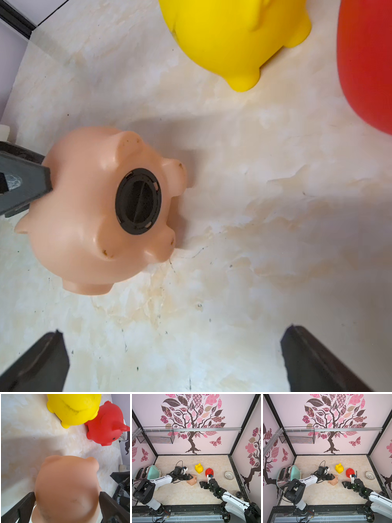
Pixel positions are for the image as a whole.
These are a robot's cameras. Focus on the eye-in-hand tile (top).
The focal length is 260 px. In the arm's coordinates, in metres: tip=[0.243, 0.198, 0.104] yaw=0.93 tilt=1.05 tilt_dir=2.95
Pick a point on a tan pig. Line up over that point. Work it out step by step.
Tan pig: pixel (85, 223)
Going straight down, the gripper lands at: (269, 338)
Gap right in the picture ≈ -0.071 m
Gap up in the picture ≈ 0.059 m
Picture right, in the arm's axes = (cos(yaw), sin(yaw)) = (cos(0.93), sin(0.93)) = (0.598, 0.802)
Picture up, in the arm's axes = (-sin(yaw), cos(yaw)) = (-0.802, 0.598)
Move = gap right × picture right + gap up × picture up = -0.071 × (0.598, 0.802) + 0.059 × (-0.802, 0.598) = (-0.090, -0.022) m
New position = tip + move = (0.243, 0.198) + (-0.090, -0.022) = (0.153, 0.176) m
Length of the move = √((-0.090)² + (-0.022)²) = 0.093 m
Lined up to begin with (within 0.02 m)? 0.093 ≥ 0.02, so no
